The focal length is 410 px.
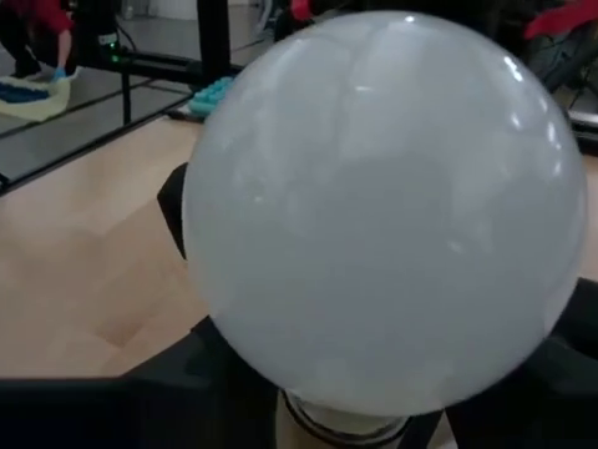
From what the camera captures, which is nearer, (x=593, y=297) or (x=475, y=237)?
(x=475, y=237)

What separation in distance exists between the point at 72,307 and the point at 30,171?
0.696 ft

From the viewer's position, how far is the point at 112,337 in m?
0.234

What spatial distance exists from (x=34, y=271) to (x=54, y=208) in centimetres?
8.2

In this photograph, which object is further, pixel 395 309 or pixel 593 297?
pixel 593 297

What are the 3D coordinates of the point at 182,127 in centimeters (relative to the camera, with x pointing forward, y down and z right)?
(49.6, -11.7, -14.1)

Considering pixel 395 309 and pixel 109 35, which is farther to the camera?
pixel 109 35

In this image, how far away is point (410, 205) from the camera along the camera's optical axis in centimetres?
5.1

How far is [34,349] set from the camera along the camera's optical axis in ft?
0.739

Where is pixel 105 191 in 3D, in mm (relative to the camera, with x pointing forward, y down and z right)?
(368, -30, -175)

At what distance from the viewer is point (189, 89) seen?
650 mm

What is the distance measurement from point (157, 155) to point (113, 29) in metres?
0.411

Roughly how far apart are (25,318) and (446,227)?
0.889ft

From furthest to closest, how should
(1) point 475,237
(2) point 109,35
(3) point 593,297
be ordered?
(2) point 109,35
(3) point 593,297
(1) point 475,237

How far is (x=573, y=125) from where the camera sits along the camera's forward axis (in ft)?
1.674

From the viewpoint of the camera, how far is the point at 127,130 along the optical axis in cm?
48.4

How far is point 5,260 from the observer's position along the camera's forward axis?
0.287 meters

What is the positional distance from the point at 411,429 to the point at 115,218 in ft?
0.935

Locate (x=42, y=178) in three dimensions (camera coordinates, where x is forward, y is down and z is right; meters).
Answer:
(0.383, -0.043, -0.240)

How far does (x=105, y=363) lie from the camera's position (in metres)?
0.220

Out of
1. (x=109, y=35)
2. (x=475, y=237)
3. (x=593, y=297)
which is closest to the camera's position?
(x=475, y=237)

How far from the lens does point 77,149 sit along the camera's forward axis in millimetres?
436

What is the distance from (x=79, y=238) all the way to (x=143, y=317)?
10.6cm
